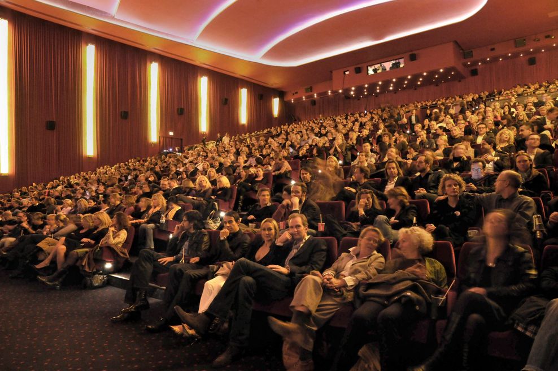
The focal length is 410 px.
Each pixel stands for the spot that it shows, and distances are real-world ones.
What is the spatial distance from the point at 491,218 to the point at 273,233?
131cm

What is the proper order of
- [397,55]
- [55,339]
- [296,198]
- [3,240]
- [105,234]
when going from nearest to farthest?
[55,339] → [296,198] → [105,234] → [3,240] → [397,55]

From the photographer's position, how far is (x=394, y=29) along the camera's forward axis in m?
11.5

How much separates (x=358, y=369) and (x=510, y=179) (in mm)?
1512

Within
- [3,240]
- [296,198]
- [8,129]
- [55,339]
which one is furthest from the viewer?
[8,129]

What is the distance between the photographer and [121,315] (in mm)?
2895

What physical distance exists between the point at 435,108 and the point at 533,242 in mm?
6831

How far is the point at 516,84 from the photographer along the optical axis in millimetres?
12633

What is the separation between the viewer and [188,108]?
14391 millimetres

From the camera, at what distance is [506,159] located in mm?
3576

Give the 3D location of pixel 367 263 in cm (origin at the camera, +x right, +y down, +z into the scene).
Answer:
(48, 42, 221)

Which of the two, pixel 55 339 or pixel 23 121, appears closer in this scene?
pixel 55 339

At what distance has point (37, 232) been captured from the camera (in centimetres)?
556

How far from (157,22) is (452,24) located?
7.94m

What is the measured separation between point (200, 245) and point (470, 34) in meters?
11.3

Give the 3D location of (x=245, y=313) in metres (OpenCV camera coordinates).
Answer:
(-0.18, 0.70, 2.26)

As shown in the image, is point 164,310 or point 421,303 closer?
point 421,303

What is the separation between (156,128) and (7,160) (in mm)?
4444

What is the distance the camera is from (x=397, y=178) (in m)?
3.72

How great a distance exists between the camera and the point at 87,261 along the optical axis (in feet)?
12.9

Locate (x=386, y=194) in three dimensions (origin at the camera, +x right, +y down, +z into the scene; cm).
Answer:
(86, 7, 329)

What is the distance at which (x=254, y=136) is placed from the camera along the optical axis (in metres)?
11.9

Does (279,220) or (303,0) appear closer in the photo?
(279,220)
